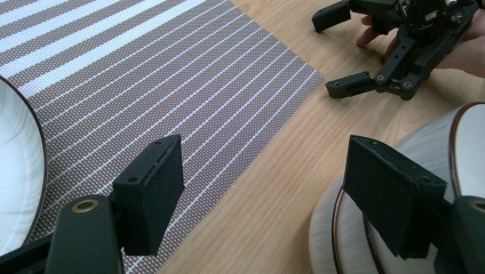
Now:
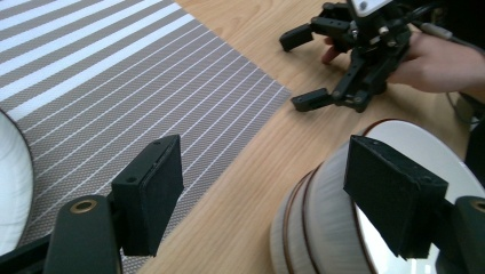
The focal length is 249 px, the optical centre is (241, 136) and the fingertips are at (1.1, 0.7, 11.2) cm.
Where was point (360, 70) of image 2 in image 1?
[410, 51]
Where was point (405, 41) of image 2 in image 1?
[469, 17]
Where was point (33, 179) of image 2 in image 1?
[45, 163]
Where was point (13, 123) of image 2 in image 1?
[23, 100]
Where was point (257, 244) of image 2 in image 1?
[290, 243]
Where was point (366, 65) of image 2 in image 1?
[416, 46]
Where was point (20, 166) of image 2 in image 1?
[30, 147]
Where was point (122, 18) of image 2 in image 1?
out of view
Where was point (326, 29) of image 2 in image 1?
[367, 5]
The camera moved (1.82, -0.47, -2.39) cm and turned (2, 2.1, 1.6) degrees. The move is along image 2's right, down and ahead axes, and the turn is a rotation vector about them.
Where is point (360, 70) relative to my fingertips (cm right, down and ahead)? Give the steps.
In image 1: (410, 51)
Lens distortion: small
With the camera's turn undone = (410, 51) rotated by (-2, -2.1, -1.6) degrees = (393, 58)
Shift in x = 393 − 360 = 33 px
Pixels from centre = 393 − 241 = 152 px
Depth = (focal length × move right − pixels from centre × move ahead) / shift = (249 × 1.82 − 152 × (-2.39)) / 33 = (453.18 − (-363.28)) / 33 = 816.46 / 33 = 24.7 cm
Right of the camera ≈ 12.0 cm
Down from the camera ≈ -6.7 cm
From the fingertips = (right, down, depth) − fingertips = (12.0, -6.7, 24.7) − (1.1, 0.7, 11.2) = (10.9, -7.4, 13.5) cm
Between the fingers? no
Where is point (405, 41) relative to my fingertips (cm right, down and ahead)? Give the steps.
In image 1: (469, 17)
Lens distortion: small
With the camera's turn undone = (469, 17) rotated by (-2, -2.1, -1.6) degrees = (446, 25)
Shift in x = 446 − 405 = 41 px
Pixels from centre = 446 − 241 = 205 px
Depth = (focal length × move right − pixels from centre × move ahead) / shift = (249 × 1.82 − 205 × (-2.39)) / 41 = (453.18 − (-489.95)) / 41 = 943.13 / 41 = 23.0 cm
Right of the camera ≈ 15.4 cm
Down from the camera ≈ -8.9 cm
From the fingertips = (right, down, depth) − fingertips = (15.4, -8.9, 23.0) − (1.1, 0.7, 11.2) = (14.3, -9.6, 11.8) cm
Between the fingers? no
